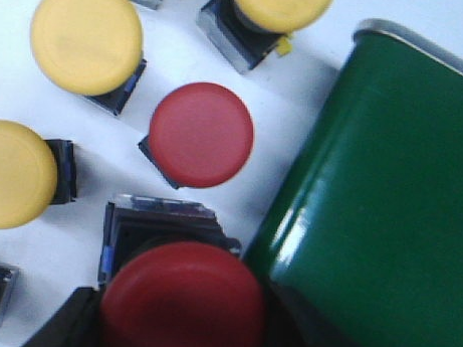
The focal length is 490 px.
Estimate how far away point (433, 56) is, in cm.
18.4
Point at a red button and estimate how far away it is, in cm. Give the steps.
Pixel: (201, 133)
Edge pixels: (149, 134), (253, 134)
Apparent span = 253 - 149 = 104 px
Physical span: about 3.8 cm
Depth = focal length * physical span / apparent span = 490 * 3.8 / 104 = 17.9 cm
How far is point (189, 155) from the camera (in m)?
0.177
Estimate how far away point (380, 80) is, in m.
0.184
